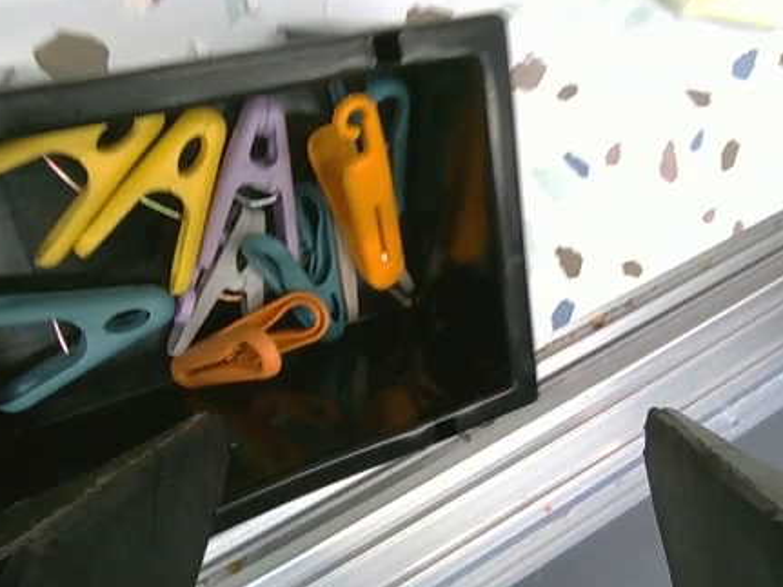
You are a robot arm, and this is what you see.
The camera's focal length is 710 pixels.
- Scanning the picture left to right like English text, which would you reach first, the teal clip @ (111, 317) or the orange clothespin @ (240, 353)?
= the teal clip
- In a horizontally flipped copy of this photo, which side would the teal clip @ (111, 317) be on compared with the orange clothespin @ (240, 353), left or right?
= right
